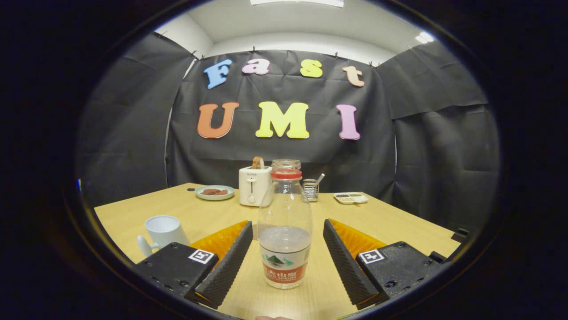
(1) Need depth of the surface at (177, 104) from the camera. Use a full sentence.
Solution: Looking through the camera, the surface at (177, 104) is about 84.4 cm away.
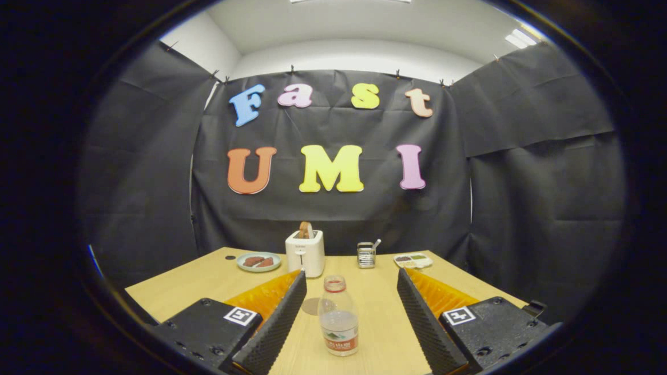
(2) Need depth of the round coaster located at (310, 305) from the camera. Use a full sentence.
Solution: Looking through the camera, the round coaster located at (310, 305) is about 42.3 cm away.
